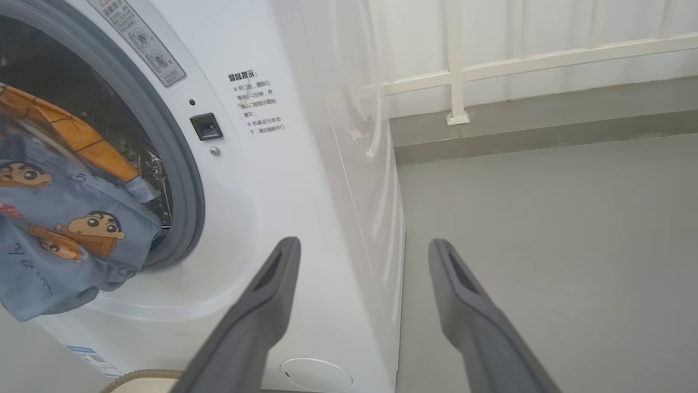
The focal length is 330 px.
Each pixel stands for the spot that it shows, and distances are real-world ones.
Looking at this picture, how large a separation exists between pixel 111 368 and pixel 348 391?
441 mm

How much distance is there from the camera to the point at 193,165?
0.296 metres

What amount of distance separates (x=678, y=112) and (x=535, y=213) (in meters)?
0.487

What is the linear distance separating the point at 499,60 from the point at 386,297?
2.511 feet

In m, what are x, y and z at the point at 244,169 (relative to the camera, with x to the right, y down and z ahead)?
(-0.091, -0.023, 0.284)

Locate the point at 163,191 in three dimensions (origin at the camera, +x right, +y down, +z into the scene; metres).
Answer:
(-0.194, -0.004, 0.337)

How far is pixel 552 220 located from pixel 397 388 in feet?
1.560

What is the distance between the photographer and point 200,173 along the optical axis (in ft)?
0.984

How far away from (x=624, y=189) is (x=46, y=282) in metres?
0.982

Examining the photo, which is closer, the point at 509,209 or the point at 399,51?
the point at 509,209

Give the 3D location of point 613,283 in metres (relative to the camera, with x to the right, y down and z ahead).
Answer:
(0.451, 0.149, 0.527)

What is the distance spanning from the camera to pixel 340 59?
12.27 inches

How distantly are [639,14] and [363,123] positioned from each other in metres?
0.892

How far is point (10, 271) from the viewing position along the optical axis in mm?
278

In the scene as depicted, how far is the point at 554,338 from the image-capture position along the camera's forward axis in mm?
483

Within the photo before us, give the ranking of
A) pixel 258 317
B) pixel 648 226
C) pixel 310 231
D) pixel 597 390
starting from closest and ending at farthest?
pixel 258 317, pixel 310 231, pixel 597 390, pixel 648 226

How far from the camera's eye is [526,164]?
33.15 inches

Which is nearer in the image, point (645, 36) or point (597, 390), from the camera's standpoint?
point (597, 390)

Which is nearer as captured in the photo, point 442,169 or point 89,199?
point 89,199

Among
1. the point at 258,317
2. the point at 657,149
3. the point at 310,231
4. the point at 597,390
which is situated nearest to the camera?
the point at 258,317

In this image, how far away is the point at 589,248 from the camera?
23.50 inches

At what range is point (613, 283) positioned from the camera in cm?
52.7

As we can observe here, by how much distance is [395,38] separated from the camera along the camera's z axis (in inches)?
34.48
